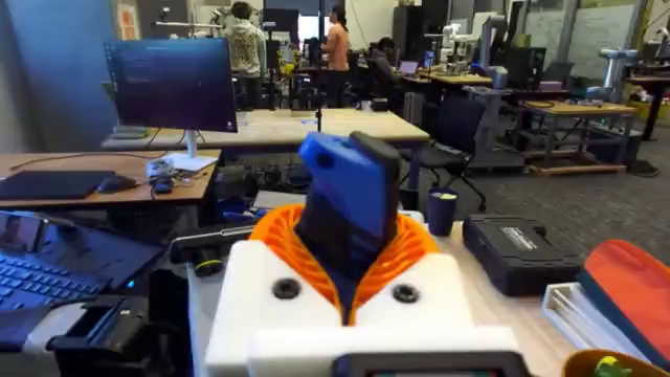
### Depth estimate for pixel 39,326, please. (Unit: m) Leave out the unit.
0.33

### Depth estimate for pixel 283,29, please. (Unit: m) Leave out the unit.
5.20

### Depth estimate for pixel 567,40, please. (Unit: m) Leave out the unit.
5.18

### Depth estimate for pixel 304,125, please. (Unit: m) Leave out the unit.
2.50

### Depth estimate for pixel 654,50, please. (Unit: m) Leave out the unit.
5.45

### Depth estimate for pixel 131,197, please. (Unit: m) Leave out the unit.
1.34

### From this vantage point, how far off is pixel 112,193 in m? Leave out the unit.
1.37

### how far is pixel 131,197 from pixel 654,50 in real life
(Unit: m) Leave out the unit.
6.93

